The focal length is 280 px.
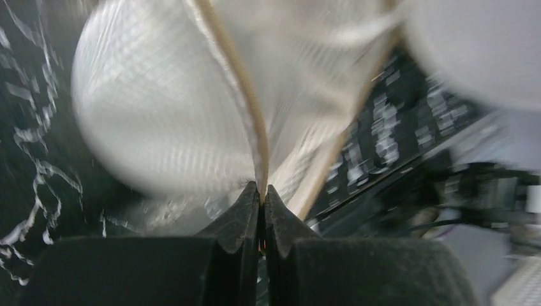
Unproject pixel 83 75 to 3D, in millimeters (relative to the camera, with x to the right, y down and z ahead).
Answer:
(-162, -71, 242)

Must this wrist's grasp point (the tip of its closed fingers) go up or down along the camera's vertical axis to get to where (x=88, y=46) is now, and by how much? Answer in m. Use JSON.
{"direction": "up", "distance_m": 0.113}

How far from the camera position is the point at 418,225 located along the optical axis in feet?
1.529

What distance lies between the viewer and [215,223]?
90 millimetres

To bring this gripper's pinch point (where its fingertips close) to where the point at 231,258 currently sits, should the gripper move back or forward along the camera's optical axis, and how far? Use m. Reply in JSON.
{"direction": "back", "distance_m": 0.105}

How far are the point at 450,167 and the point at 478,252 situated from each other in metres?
0.207

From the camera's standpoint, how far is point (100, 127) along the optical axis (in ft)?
0.826

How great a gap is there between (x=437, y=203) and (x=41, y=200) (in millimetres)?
505

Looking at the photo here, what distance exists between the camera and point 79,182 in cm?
25.1

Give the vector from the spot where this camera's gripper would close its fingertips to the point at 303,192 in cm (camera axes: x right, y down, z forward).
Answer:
(3.6, 1.6, 9.8)

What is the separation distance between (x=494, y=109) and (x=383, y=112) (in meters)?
0.340

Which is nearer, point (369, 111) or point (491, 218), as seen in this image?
point (491, 218)

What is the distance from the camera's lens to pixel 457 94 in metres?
0.522

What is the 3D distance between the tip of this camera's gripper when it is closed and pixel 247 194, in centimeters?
2.8

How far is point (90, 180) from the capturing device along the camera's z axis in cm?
25.5

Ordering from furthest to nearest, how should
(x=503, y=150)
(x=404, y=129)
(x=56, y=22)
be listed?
(x=503, y=150), (x=404, y=129), (x=56, y=22)

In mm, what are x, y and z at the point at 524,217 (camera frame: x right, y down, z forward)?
(304, 72, 319)

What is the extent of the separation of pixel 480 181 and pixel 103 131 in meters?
0.446

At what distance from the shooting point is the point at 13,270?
0.230m

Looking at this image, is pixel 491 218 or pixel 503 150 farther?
pixel 503 150

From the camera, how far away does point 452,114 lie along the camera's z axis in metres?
0.516

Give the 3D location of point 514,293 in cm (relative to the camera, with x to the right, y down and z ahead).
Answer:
(52.2, 28.9, 57.2)

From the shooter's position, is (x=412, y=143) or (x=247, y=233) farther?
(x=412, y=143)

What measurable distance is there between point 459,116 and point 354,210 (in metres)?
0.312

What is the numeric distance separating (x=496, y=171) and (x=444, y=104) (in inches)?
7.80

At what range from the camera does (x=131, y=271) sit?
3.1 centimetres

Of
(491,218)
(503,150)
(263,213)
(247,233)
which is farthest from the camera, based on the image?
(503,150)
